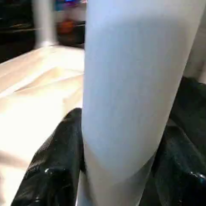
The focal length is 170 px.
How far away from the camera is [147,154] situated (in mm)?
79

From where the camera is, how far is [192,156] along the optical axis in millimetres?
66

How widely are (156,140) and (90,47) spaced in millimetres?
51

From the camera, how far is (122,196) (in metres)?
0.09

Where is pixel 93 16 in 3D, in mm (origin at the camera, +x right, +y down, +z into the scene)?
(-3, -31, 60)

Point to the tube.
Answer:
(132,86)

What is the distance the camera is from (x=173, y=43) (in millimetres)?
57

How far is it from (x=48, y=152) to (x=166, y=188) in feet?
0.17

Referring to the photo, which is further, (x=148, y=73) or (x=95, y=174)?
(x=95, y=174)

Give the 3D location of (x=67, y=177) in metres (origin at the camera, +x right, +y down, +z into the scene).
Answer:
(-0.013, 0.028, 0.063)

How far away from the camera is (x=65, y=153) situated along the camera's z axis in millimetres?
68

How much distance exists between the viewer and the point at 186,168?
0.06 m

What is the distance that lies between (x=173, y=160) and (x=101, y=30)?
0.06 m

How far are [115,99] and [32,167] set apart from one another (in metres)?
0.04

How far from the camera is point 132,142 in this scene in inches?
2.85

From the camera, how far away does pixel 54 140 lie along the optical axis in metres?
0.07
